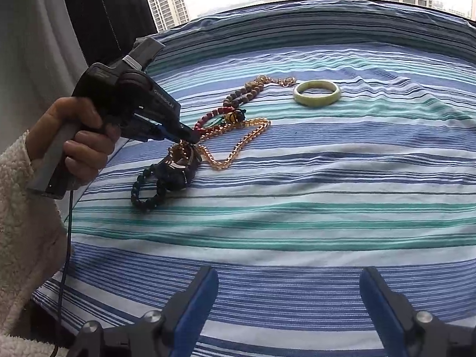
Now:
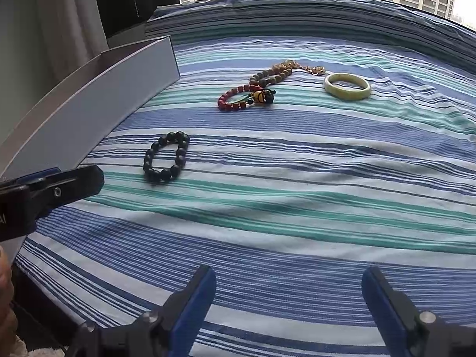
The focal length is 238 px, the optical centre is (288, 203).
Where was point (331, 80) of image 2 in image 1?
[300, 90]
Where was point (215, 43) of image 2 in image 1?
[193, 67]
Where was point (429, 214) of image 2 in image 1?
[402, 211]
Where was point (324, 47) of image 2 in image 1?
[296, 56]
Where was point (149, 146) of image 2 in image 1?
[135, 179]
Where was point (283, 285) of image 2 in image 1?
[253, 296]
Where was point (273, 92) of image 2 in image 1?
[243, 111]
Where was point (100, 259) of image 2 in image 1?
[100, 285]
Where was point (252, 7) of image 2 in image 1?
[224, 27]
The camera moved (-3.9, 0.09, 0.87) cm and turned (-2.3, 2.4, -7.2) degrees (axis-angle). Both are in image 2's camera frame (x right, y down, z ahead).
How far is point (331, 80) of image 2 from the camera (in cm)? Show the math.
Same point in image 1: (300, 90)
Lens distortion: too large to triangulate
Depth ≈ 34.5 cm
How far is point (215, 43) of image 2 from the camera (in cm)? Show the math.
Same point in image 1: (193, 67)
Lens distortion: too large to triangulate
Depth ≈ 53.7 cm
